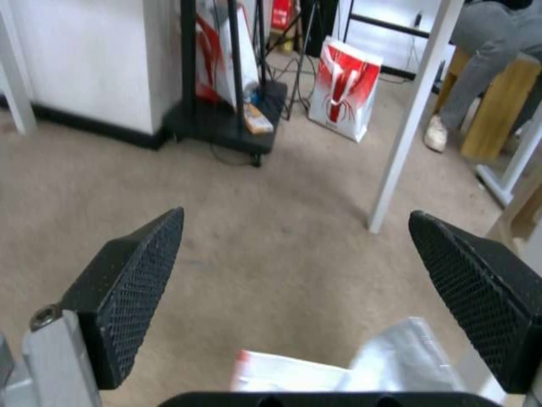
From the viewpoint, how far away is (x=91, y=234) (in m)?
0.687

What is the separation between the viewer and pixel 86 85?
93.0 cm

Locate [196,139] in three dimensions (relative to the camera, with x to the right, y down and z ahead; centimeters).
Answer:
(-30.6, -19.7, 109.1)

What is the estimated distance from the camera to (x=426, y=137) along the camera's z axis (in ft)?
5.024

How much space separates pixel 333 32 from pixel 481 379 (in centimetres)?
262.8

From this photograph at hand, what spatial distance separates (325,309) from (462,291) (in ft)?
1.924

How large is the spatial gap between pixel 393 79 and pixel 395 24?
0.369 meters

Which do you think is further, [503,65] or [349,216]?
[503,65]

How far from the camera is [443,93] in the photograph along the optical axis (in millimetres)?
1743

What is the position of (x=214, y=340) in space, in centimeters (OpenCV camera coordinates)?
(-11.8, 20.6, 55.6)

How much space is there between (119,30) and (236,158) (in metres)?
0.485

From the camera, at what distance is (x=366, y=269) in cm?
77.8

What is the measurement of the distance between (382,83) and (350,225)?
5.966 feet

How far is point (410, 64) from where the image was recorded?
8.606ft

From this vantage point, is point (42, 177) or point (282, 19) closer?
point (42, 177)

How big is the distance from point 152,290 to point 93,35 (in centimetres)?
102.3

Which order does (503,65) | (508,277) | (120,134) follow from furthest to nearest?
(503,65), (120,134), (508,277)

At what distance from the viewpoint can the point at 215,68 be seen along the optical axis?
106.6 cm

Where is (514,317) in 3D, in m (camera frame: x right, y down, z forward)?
(0.063, 0.022, 0.072)

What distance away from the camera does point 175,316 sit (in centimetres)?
57.8

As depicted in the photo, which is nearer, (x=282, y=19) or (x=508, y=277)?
(x=508, y=277)

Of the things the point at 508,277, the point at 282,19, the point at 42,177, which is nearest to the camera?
the point at 508,277

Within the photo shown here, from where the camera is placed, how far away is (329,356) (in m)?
0.564
